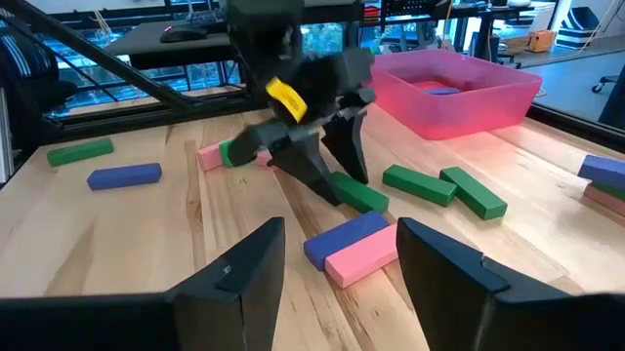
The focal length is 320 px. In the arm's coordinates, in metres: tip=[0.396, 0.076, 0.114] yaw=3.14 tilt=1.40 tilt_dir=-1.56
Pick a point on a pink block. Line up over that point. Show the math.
Pink block: at (367, 254)
Where the gripper would land: below the picture
Gap right in the picture ≈ 0.019 m
Gap up in the picture ≈ 0.099 m
Picture right, in the arm's axes = (cos(yaw), sin(yaw)) = (cos(3.14), sin(3.14)) = (-1.000, 0.002)
Picture up, in the arm's axes = (-sin(yaw), cos(yaw)) = (-0.002, -1.000)
Move = gap right · picture right + gap up · picture up = 0.019 · (-1.000, 0.002) + 0.099 · (-0.002, -1.000) = (-0.019, -0.099) m
New position = tip + move = (0.396, 0.076) + (-0.019, -0.099) = (0.377, -0.023) m
Distance to move = √((-0.019)² + (-0.099)²) = 0.101 m
Lined up to begin with (within 0.02 m)? 0.101 ≥ 0.02, so no
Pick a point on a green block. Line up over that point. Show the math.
Green block: at (474, 194)
Where the gripper would land: below the picture
Gap right in the picture ≈ 0.132 m
Gap up in the picture ≈ 0.172 m
Picture right, in the arm's axes = (cos(yaw), sin(yaw)) = (cos(3.14), sin(3.14)) = (-1.000, 0.002)
Picture up, in the arm's axes = (-sin(yaw), cos(yaw)) = (-0.002, -1.000)
Move = gap right · picture right + gap up · picture up = 0.132 · (-1.000, 0.002) + 0.172 · (-0.002, -1.000) = (-0.132, -0.172) m
New position = tip + move = (0.396, 0.076) + (-0.132, -0.172) = (0.264, -0.096) m
Distance to move = √((-0.132)² + (-0.172)²) = 0.217 m
Lined up to begin with (within 0.02 m)? 0.217 ≥ 0.02, so no
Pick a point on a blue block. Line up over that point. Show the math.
Blue block: at (328, 243)
Where the gripper would land: below the picture
Gap right in the picture ≈ -0.011 m
Gap up in the picture ≈ 0.112 m
Picture right, in the arm's axes = (cos(yaw), sin(yaw)) = (cos(3.14), sin(3.14)) = (-1.000, 0.002)
Picture up, in the arm's axes = (-sin(yaw), cos(yaw)) = (-0.002, -1.000)
Move = gap right · picture right + gap up · picture up = -0.011 · (-1.000, 0.002) + 0.112 · (-0.002, -1.000) = (0.011, -0.112) m
New position = tip + move = (0.396, 0.076) + (0.011, -0.112) = (0.407, -0.036) m
Distance to move = √(0.011² + (-0.112)²) = 0.113 m
Lined up to begin with (within 0.02 m)? 0.113 ≥ 0.02, so no
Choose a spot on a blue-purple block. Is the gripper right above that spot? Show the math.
Blue-purple block: at (602, 170)
Where the gripper would land: below the picture
Gap right in the picture ≈ 0.238 m
Gap up in the picture ≈ 0.164 m
Picture right, in the arm's axes = (cos(yaw), sin(yaw)) = (cos(3.14), sin(3.14)) = (-1.000, 0.002)
Picture up, in the arm's axes = (-sin(yaw), cos(yaw)) = (-0.002, -1.000)
Move = gap right · picture right + gap up · picture up = 0.238 · (-1.000, 0.002) + 0.164 · (-0.002, -1.000) = (-0.238, -0.164) m
New position = tip + move = (0.396, 0.076) + (-0.238, -0.164) = (0.158, -0.088) m
Distance to move = √((-0.238)² + (-0.164)²) = 0.289 m
Lined up (within 0.02 m)? 0.289 ≥ 0.02, so no
